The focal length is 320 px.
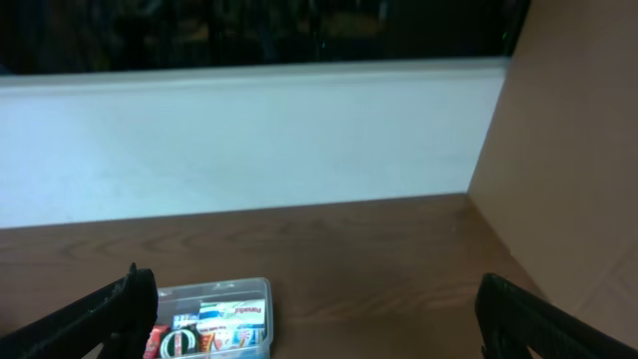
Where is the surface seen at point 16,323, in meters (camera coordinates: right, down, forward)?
(-0.594, 0.288, 0.637)

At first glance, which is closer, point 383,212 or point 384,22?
point 384,22

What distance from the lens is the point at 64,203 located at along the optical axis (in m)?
0.815

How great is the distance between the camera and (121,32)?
2.076ft

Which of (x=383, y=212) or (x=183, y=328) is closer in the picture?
(x=183, y=328)

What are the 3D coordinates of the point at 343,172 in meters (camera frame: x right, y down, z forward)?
(0.072, -0.016, 0.857)

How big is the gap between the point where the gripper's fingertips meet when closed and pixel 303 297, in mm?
630

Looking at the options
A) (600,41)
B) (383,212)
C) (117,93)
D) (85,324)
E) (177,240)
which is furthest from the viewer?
(383,212)

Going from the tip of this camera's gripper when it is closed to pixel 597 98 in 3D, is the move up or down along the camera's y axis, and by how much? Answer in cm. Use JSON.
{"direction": "up", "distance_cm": 17.0}

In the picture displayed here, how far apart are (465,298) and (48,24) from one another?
99.5 centimetres

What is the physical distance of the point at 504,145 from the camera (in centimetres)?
77.8

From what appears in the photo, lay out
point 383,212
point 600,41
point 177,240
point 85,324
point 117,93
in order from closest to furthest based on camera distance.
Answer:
point 85,324
point 600,41
point 117,93
point 177,240
point 383,212

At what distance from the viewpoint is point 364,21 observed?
2.216 ft

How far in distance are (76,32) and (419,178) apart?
2.797ft

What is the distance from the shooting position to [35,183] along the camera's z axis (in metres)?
0.771

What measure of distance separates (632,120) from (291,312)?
0.666 meters

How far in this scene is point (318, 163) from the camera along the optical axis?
830 mm

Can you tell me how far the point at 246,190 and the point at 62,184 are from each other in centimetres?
44.3

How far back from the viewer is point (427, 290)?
0.699 metres

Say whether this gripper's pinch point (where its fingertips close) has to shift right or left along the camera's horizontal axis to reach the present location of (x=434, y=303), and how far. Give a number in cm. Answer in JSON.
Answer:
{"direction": "right", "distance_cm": 24.8}

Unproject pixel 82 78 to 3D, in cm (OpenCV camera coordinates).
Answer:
(-48.4, -20.7, 66.3)

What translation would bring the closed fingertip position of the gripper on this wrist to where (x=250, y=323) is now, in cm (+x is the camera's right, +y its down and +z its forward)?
(-11.7, 22.6, 48.3)

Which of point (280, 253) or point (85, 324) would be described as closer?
point (85, 324)

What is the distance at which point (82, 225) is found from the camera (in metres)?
0.850

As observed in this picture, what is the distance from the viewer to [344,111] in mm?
755

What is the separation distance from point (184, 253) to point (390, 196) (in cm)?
56.7

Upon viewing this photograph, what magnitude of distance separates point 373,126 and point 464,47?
266 mm
